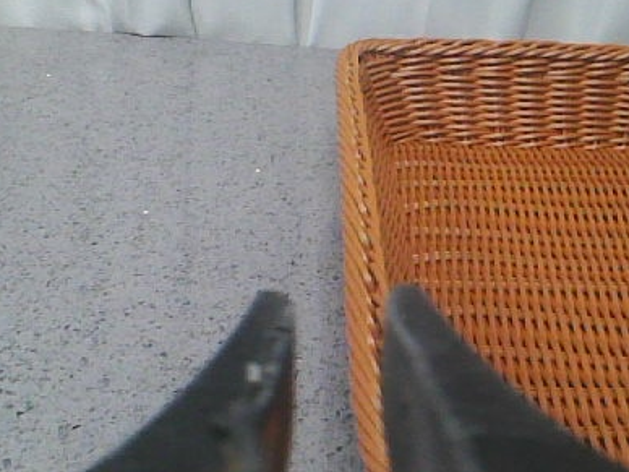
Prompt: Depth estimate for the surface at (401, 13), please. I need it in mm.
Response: 606 mm.

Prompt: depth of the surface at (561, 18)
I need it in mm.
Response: 618 mm.

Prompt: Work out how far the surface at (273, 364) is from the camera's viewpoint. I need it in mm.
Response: 89 mm.

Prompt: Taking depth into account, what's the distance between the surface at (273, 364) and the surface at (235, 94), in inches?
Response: 18.8 in.

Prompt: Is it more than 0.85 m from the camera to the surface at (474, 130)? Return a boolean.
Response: False

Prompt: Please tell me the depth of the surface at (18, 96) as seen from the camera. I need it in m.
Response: 0.529 m.

